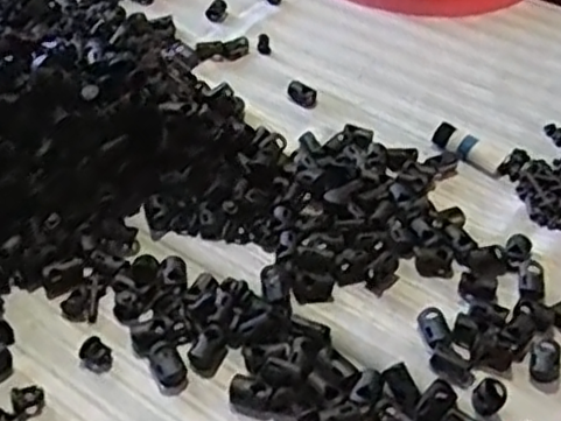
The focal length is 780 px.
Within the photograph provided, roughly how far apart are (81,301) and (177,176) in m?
0.08

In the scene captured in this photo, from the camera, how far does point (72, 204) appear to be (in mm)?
434

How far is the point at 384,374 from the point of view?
14.45 inches

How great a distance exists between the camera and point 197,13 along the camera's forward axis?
61.2 centimetres

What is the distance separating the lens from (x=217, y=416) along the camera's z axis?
364 mm

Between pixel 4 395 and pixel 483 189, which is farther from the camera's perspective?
pixel 483 189

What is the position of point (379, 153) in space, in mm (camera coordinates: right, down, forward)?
(62, -36, 481)

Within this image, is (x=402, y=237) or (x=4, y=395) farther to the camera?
(x=402, y=237)

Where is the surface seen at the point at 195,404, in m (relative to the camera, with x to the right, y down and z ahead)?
(-0.039, 0.088, 0.367)

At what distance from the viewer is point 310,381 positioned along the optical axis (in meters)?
0.37

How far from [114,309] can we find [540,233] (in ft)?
0.78

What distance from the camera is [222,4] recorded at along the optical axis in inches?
23.89

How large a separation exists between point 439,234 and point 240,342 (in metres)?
0.13

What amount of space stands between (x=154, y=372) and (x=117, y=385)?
18 millimetres

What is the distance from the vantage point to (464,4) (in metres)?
0.62

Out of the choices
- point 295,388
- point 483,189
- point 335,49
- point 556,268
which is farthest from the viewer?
point 335,49

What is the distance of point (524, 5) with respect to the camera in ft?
2.05

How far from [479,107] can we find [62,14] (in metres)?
0.30

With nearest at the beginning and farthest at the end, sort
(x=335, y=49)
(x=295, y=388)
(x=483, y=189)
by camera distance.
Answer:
(x=295, y=388) → (x=483, y=189) → (x=335, y=49)

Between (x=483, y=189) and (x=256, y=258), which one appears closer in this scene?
(x=256, y=258)

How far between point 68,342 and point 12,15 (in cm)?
25.9

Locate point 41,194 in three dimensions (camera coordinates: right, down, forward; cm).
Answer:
(-13.0, -0.9, 43.2)

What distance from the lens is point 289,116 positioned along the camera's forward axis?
521 mm
